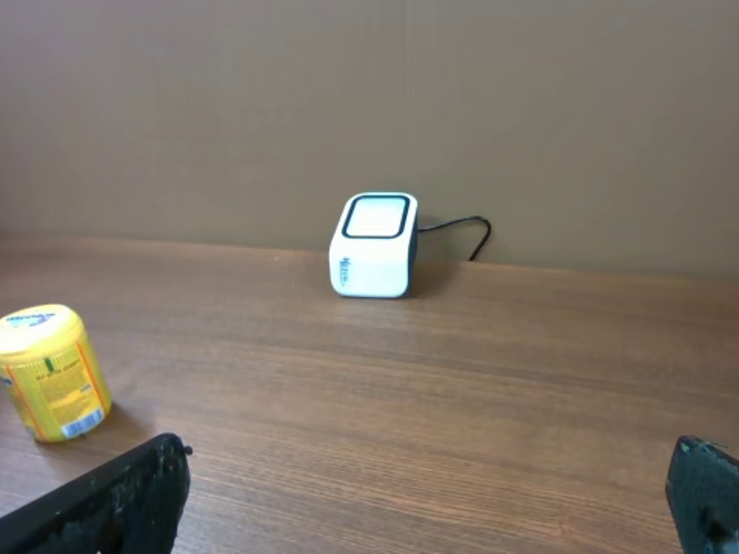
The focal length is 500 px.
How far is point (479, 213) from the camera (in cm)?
63.6
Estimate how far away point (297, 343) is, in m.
0.480
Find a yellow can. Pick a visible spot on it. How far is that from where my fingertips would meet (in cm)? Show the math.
Where the fingertips would meet: pixel (427, 458), depth ≈ 9.5 cm
Yellow can: pixel (37, 345), depth ≈ 33.6 cm
Ahead = object depth - fingertip depth = 33.6 - 9.5 = 24.1 cm
Right of the fingertips ≈ -26.5 cm
Down from the fingertips ≈ 1.3 cm
Distance = sqrt(ahead^2 + right^2 + down^2) = sqrt(24.1^2 + (-26.5)^2 + 1.3^2) = 35.8 cm
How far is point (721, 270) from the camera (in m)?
0.591
